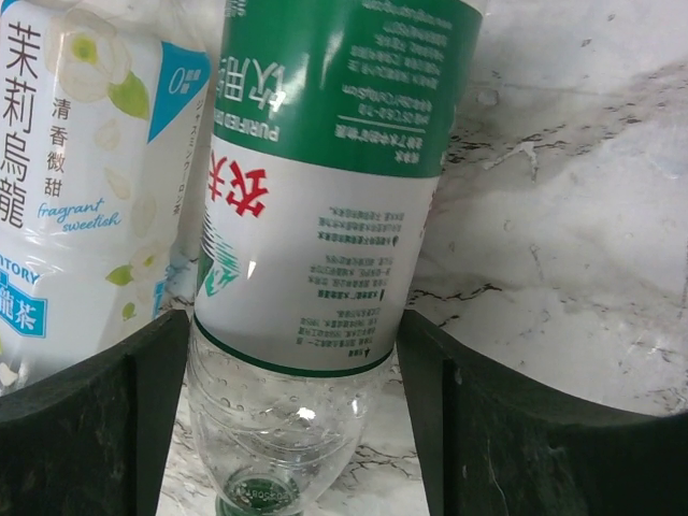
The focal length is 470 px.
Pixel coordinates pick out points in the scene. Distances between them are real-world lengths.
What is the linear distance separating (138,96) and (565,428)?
132 millimetres

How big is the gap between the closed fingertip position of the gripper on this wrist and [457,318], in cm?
5.7

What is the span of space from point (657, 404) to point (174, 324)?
14.7 cm

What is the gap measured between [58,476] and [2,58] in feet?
0.395

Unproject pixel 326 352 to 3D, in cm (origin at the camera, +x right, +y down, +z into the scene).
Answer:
(-0.5, 2.4, 12.0)

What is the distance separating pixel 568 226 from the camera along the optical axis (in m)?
0.143

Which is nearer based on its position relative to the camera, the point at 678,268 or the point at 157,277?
the point at 678,268

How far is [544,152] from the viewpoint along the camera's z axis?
141 mm

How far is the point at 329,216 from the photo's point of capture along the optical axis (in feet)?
0.345

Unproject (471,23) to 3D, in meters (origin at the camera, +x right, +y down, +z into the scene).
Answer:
(0.028, -0.052, 0.105)

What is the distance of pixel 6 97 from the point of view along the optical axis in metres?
0.128

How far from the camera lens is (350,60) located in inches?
3.67

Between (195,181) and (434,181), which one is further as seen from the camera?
(195,181)

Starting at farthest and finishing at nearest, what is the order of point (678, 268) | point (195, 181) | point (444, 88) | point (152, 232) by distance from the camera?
point (195, 181)
point (152, 232)
point (678, 268)
point (444, 88)

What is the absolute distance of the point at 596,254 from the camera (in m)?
0.143

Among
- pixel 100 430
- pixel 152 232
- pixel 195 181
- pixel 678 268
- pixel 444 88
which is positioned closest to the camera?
pixel 100 430

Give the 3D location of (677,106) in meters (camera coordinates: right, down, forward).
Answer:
(0.087, -0.040, 0.128)

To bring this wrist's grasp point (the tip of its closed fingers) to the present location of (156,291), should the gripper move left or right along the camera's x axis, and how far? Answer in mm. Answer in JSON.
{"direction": "left", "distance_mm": 55}

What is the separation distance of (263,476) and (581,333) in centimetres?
10.8

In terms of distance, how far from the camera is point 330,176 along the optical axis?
101mm

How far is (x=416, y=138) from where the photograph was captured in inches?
4.16

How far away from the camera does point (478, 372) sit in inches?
3.69

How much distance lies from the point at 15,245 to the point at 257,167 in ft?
0.308

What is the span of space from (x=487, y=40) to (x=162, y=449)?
146 millimetres

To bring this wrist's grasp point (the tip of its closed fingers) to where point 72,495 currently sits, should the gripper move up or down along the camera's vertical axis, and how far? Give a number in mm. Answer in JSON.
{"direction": "down", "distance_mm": 19}

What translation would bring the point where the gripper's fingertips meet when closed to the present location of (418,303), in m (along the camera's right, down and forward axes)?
(0.043, -0.003, 0.017)

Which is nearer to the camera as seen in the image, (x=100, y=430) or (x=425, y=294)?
(x=100, y=430)
